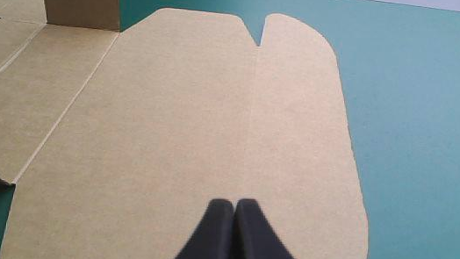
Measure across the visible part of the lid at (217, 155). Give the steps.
Physical span ~ 28.9 cm
Opposite edges: (25, 171), (351, 145)
Span in the image = sqrt((351 - 25)**2 + (171 - 145)**2) = 327 px
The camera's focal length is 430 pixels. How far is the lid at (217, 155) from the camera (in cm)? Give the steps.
Distance from the camera = focal length * physical span / span in the image = 430 * 28.9 / 327 = 38.0 cm
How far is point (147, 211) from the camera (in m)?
0.332
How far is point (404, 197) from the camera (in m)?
0.370
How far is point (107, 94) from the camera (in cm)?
44.3
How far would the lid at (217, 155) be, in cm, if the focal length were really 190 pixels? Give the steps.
Distance from the camera = focal length * physical span / span in the image = 190 * 28.9 / 327 = 16.8 cm
